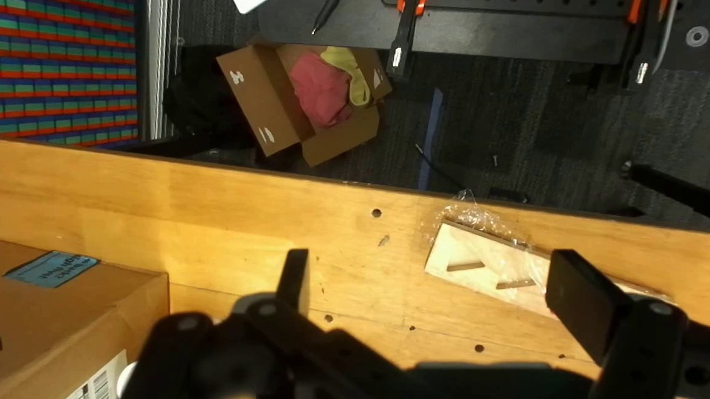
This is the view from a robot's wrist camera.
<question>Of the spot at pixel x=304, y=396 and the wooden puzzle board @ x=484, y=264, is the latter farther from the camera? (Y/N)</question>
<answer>Y</answer>
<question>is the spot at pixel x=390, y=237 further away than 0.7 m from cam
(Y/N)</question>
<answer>N</answer>
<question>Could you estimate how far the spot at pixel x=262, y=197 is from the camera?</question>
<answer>0.463 m</answer>
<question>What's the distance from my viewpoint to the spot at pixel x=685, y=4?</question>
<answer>0.445 m</answer>
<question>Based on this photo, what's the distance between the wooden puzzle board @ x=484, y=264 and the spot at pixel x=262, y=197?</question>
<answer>0.230 m</answer>
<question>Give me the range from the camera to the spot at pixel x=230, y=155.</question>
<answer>1.471 m</answer>
